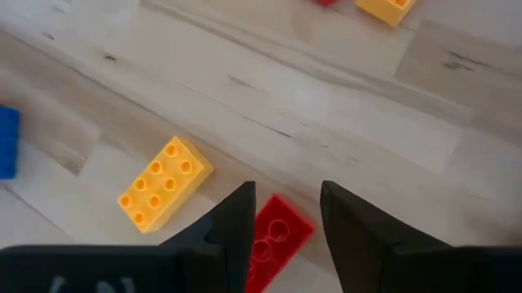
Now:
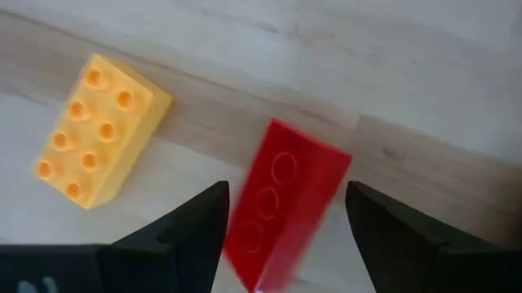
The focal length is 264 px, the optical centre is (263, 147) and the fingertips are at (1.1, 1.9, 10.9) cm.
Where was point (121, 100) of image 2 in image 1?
[183, 167]
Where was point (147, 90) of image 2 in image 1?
[200, 164]
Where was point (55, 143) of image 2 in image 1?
[137, 186]
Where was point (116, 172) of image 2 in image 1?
[167, 212]
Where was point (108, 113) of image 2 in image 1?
[173, 173]
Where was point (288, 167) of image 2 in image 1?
[280, 229]
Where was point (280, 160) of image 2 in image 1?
[274, 224]
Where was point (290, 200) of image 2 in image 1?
[278, 254]
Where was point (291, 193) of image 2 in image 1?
[280, 248]
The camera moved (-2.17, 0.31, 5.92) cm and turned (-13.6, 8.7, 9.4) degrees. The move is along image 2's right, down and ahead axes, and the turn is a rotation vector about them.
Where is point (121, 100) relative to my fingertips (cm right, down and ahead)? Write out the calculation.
Match in image 1: (183, 167)
Lens distortion: small
With the camera's turn undone = (183, 167) rotated by (13.6, -8.7, -9.4) degrees = (136, 121)
Shift in y = 121 − 100 = 21 px
Pixels from centre = 121 − 147 = -26 px
Depth = (focal length × move down − pixels from centre × move ahead) / shift = (264 × 0.31 − (-26) × 5.92) / 21 = (81.84 − (-153.92)) / 21 = 235.76 / 21 = 11.2 cm
Right of the camera = (x − centre x) × depth / focal length = (121 − 263) × 11.2 / 264 = -6.0 cm
Down from the camera = (y − centre y) × depth / focal length = (100 − 147) × 11.2 / 264 = -2.0 cm
From the fingertips = (right, down, depth) − fingertips = (-6.0, -2.0, 11.2) − (1.1, 1.9, 10.9) = (-7.1, -3.9, 0.3) cm
Would the fingertips close on that exact spot? no
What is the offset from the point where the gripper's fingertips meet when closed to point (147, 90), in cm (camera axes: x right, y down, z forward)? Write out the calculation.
Match in image 1: (200, 164)
Lens distortion: small
With the camera's turn undone = (200, 164) rotated by (13.6, -8.7, -9.4) degrees = (154, 115)
Shift in y = 115 − 90 = 25 px
Pixels from centre = 115 − 147 = -32 px
Depth = (focal length × move down − pixels from centre × move ahead) / shift = (264 × 0.31 − (-32) × 5.92) / 25 = (81.84 − (-189.44)) / 25 = 271.28 / 25 = 10.9 cm
Right of the camera = (x − centre x) × depth / focal length = (147 − 263) × 10.9 / 264 = -4.8 cm
Down from the camera = (y − centre y) × depth / focal length = (90 − 147) × 10.9 / 264 = -2.4 cm
From the fingertips = (right, down, depth) − fingertips = (-4.8, -2.4, 10.9) − (1.1, 1.9, 10.9) = (-5.9, -4.3, 0.0) cm
Would the fingertips close on that exact spot? no
